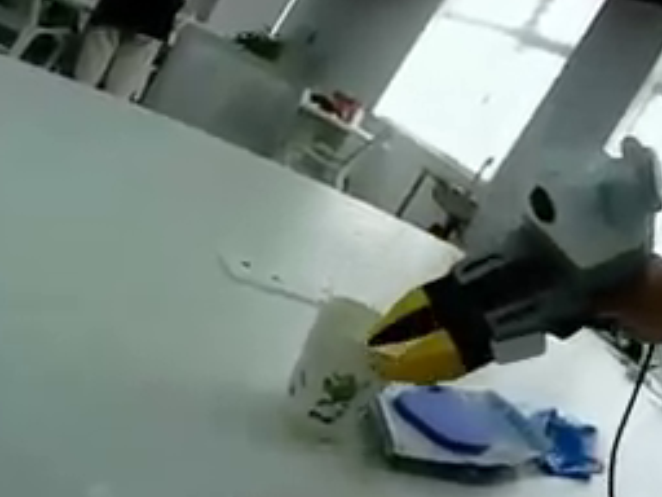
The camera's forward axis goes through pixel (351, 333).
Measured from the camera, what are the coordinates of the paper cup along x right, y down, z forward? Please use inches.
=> -0.5, 1.7, 13.7
